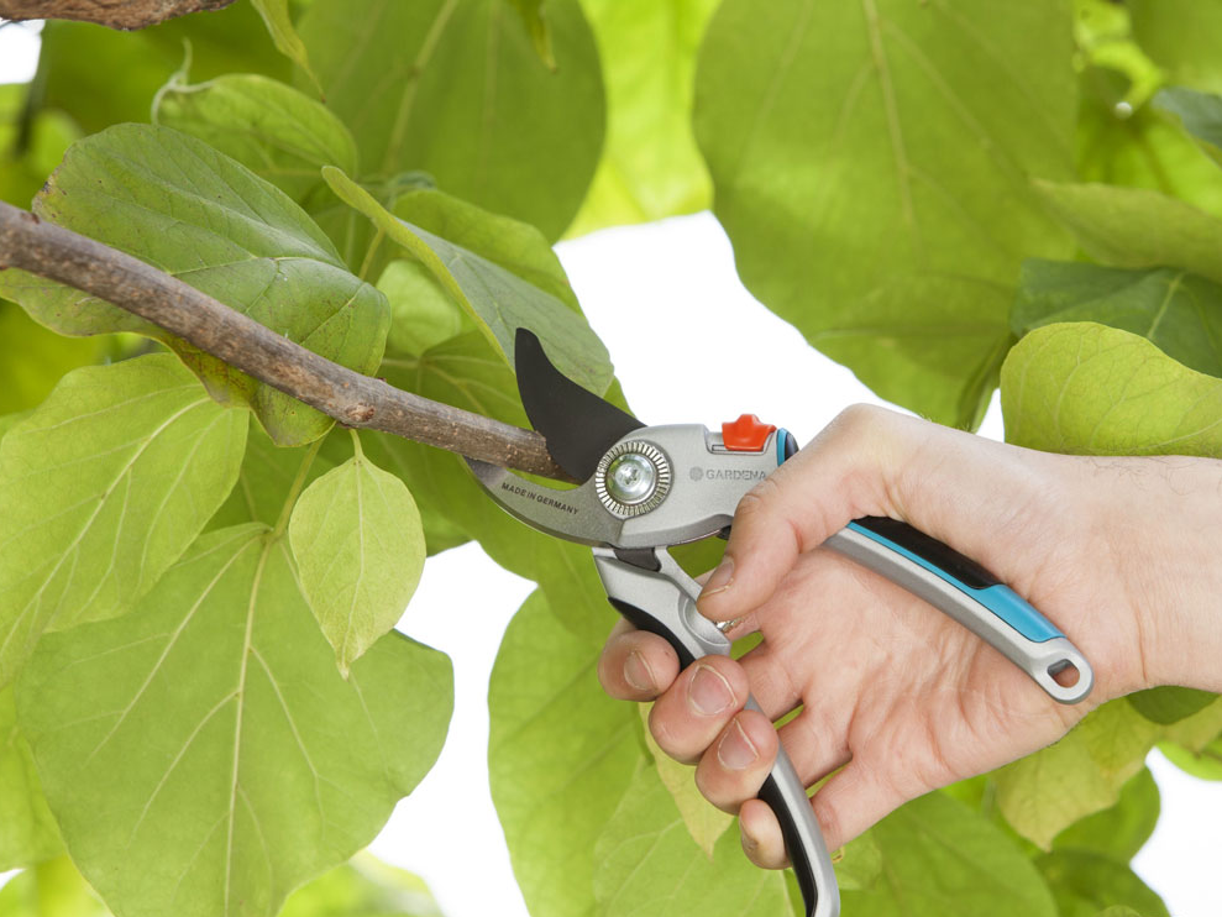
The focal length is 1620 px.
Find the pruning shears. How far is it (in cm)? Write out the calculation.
Pixel: (703, 503)
Edges: (520, 401), (1073, 703)
Apparent size = √((1073 − 520)² + (703 − 401)²) = 630 px
Real size ≈ 20.6 cm
Depth = focal length × real size / apparent size = 1620 × 20.6 / 630 = 53.0 cm
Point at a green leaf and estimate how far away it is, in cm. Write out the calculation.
Pixel: (209, 258)
Edges: (52, 176), (378, 356)
Apparent size = √((378 − 52)² + (356 − 176)²) = 372 px
Real size ≈ 10.3 cm
Depth = focal length × real size / apparent size = 1620 × 10.3 / 372 = 44.9 cm
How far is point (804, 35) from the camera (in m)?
0.698
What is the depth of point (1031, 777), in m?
0.630
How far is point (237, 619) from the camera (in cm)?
55.4
